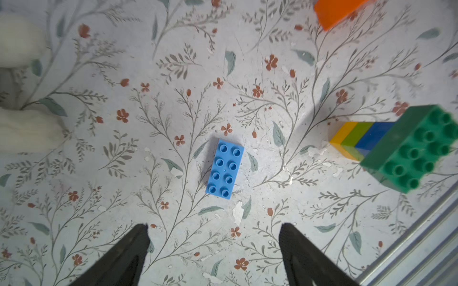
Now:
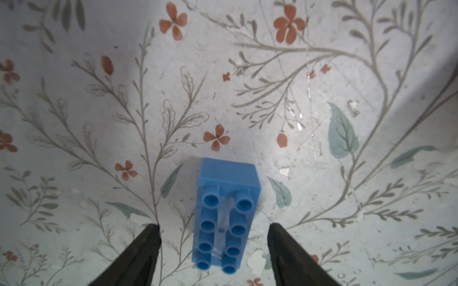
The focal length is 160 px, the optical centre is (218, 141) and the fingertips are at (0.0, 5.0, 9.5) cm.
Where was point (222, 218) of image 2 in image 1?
[224, 168]
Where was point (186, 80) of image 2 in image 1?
[218, 103]
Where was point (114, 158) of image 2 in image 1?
[176, 132]
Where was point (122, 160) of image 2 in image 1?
[179, 134]
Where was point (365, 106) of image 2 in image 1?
[285, 124]
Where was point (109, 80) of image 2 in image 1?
[187, 98]
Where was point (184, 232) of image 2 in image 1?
[199, 183]
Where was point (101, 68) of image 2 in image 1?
[186, 93]
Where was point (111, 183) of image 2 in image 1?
[169, 146]
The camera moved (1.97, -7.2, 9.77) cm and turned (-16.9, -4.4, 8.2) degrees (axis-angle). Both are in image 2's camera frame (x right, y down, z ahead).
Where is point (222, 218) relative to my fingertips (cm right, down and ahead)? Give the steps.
Same point in image 1: (224, 168)
Lens distortion: small
Corrected for the turn = (224, 168) rotated by (16.9, 4.4, -8.2) degrees = (237, 119)
Shift in y = 119 - 218 = -99 px
Pixels from centre = 119 - 141 = -22 px
Depth = (focal length × move down - pixels from centre × move ahead) / shift = (160 × (-7.2) - (-22) × 9.77) / (-99) = (-1152 - (-214.94)) / (-99) = -937.06 / (-99) = 9.5 cm
Right of the camera ≈ 0.3 cm
Down from the camera ≈ 4.2 cm
From the fingertips = (right, down, depth) - fingertips = (0.3, 4.2, 9.5) - (0.0, 5.0, 9.5) = (0.3, -0.8, 0.0) cm
Between the fingers? yes
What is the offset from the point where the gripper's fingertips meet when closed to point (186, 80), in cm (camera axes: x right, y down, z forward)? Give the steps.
Same point in image 1: (218, 103)
Lens distortion: small
Corrected for the turn = (218, 103) rotated by (16.9, 4.4, -8.2) degrees = (221, 47)
Shift in x = 221 - 186 = 35 px
Pixels from centre = 221 - 218 = 3 px
Depth = (focal length × move right - pixels from centre × move ahead) / shift = (160 × 1.97 - 3 × 9.77) / 35 = (315.2 - 29.31) / 35 = 285.89 / 35 = 8.2 cm
Right of the camera ≈ -1.6 cm
Down from the camera ≈ -2.9 cm
From the fingertips = (right, down, depth) - fingertips = (-1.6, -2.9, 8.2) - (0.0, 5.0, 9.5) = (-1.6, -7.9, -1.3) cm
Between the fingers? no
